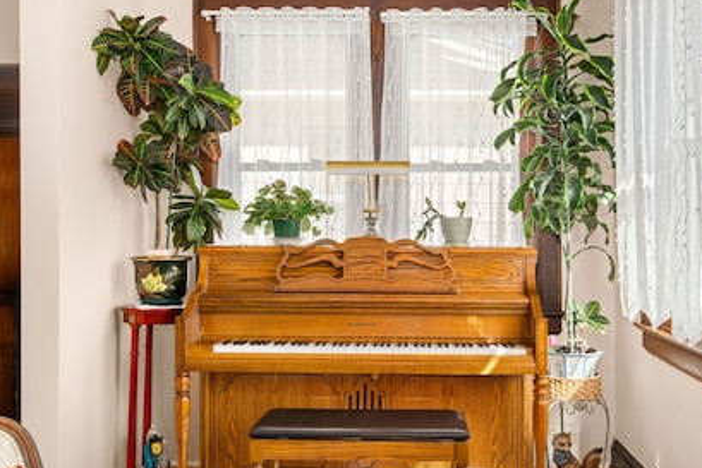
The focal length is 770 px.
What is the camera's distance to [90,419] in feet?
11.5

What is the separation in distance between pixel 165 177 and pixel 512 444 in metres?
2.08

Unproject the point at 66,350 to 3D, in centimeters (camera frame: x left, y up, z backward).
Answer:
(118, -49, -327)

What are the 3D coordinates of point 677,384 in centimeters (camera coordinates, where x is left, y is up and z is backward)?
(-135, -62, -309)

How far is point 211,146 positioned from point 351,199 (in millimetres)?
809

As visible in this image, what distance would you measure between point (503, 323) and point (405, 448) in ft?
2.87

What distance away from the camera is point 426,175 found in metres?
4.15

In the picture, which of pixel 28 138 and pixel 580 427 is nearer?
pixel 28 138

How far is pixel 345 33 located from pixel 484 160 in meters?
1.03

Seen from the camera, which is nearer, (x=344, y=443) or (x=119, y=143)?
(x=344, y=443)

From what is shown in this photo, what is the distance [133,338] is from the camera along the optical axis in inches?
144

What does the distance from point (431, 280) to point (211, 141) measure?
1.30 metres

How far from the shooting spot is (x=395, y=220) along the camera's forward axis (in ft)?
13.7

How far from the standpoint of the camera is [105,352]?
3.68 m

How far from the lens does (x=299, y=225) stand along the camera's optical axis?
3.78 meters

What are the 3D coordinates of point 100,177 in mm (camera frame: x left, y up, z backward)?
(1152, 260, -3639)

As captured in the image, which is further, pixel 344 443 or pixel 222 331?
pixel 222 331

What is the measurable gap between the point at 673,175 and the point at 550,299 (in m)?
1.49

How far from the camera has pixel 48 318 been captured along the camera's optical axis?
3.21 meters

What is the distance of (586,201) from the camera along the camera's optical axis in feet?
12.1

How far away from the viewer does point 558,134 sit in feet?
13.0
